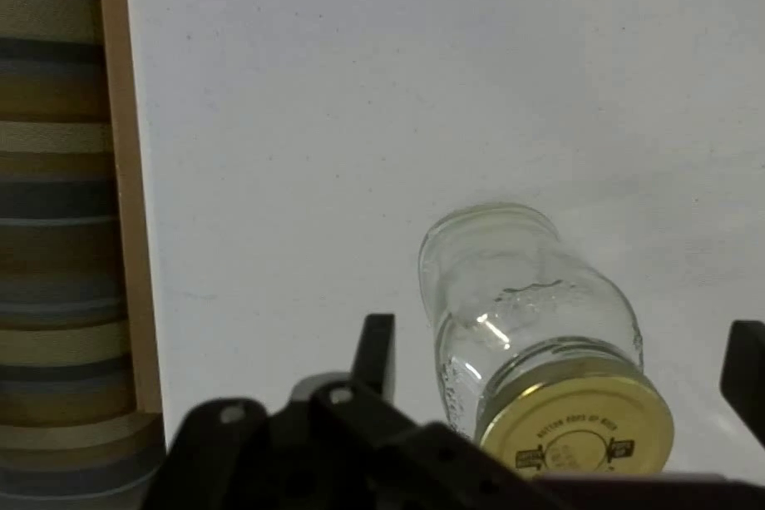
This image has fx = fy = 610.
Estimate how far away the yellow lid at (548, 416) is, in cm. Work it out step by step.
Physical size ≈ 6.1 cm
Opposite edges: (482, 418), (670, 414)
Size in pixels = √((670 - 482)² + (418 - 414)²) = 188 px
Depth = focal length · physical size / size in pixels = 610 · 6.1 / 188 = 19.8 cm
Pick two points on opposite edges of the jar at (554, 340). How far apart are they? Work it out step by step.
Physical size ≈ 7.8 cm
Opposite edges: (436, 363), (637, 325)
Size in pixels = √((637 - 436)² + (363 - 325)²) = 205 px
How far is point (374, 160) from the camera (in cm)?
33.4
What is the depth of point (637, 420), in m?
0.197
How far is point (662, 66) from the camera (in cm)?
33.3
